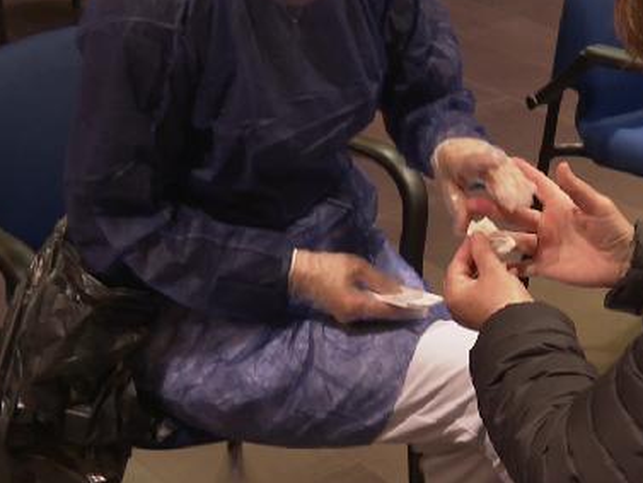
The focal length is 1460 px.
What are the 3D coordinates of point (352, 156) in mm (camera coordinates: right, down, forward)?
(44, -122, 2095)

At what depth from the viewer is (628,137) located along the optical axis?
279cm

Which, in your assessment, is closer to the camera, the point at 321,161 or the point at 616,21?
the point at 616,21

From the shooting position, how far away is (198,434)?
1887mm

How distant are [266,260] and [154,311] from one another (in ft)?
0.53

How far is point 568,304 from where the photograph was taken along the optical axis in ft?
10.5

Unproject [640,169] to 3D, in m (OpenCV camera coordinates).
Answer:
(0.61, -0.14, 2.78)

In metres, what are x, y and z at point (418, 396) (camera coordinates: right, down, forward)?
(0.12, 0.19, 1.81)

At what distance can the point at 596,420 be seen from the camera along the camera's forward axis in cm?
120

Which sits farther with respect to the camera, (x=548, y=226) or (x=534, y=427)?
(x=548, y=226)

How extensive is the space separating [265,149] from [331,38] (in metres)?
0.18

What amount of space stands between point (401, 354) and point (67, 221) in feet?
1.44

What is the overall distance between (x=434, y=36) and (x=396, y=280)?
37 cm

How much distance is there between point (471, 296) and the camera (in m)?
1.48

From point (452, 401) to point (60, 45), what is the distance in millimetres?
780

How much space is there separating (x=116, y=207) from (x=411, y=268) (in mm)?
533

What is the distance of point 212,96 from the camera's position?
1.72 meters

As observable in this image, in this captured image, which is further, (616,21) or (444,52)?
(444,52)

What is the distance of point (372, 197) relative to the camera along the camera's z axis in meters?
1.99

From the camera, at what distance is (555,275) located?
5.70ft

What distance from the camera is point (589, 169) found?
3877 millimetres
